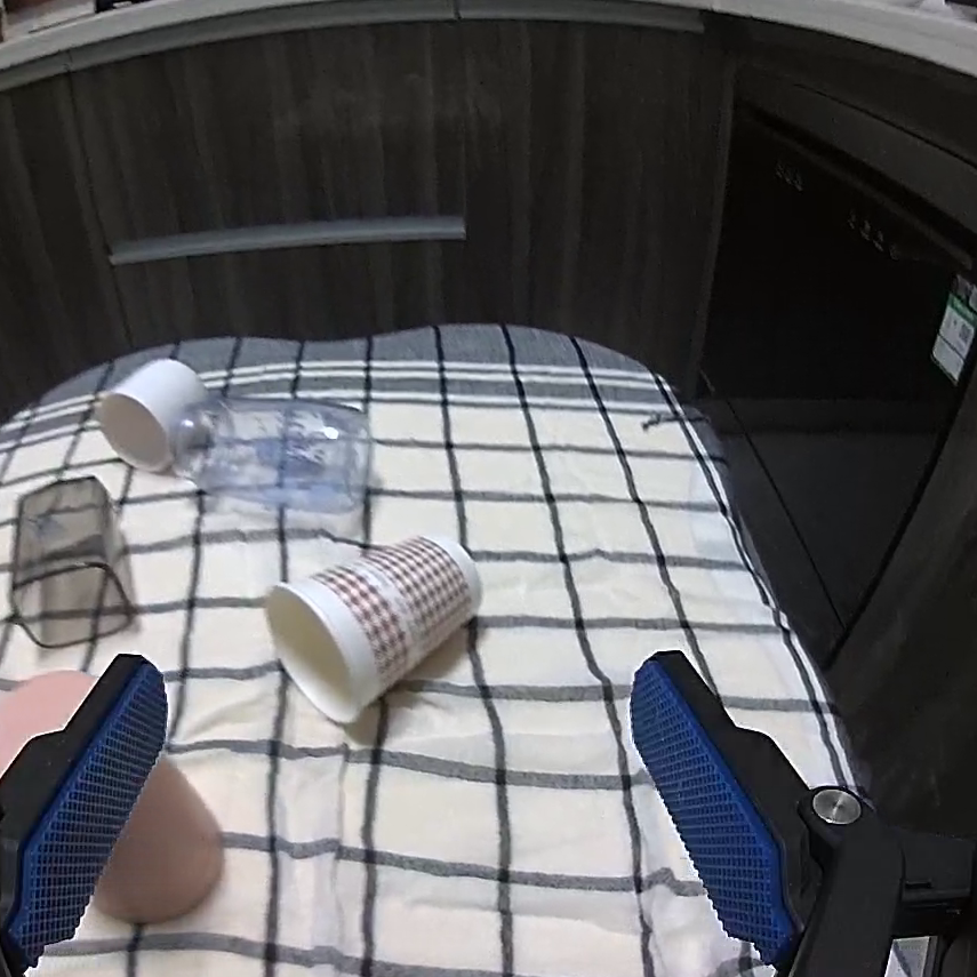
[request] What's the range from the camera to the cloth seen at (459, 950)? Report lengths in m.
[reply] 0.241 m or so.
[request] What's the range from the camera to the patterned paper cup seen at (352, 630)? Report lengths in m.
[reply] 0.305 m or so.
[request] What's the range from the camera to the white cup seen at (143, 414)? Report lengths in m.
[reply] 0.471 m or so.
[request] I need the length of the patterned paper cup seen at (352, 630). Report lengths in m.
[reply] I'd guess 0.108 m.
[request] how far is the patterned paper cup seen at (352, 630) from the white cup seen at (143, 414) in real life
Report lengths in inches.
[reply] Best guess: 10.1 in.
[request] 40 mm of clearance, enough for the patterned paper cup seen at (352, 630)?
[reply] No
